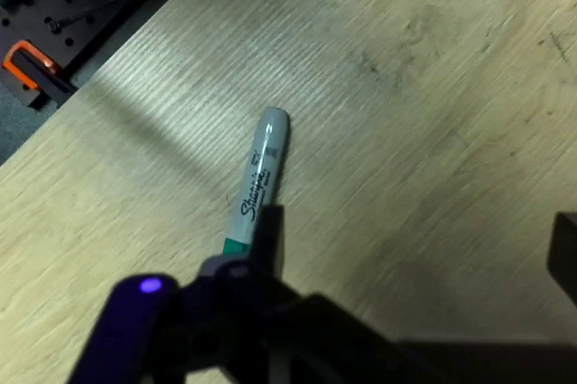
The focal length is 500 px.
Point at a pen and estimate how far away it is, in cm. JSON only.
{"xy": [257, 190], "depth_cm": 31.8}
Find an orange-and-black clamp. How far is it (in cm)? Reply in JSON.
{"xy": [27, 62], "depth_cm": 41.2}
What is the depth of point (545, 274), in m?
0.315
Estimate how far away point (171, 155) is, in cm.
32.8
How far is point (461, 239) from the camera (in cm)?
31.9
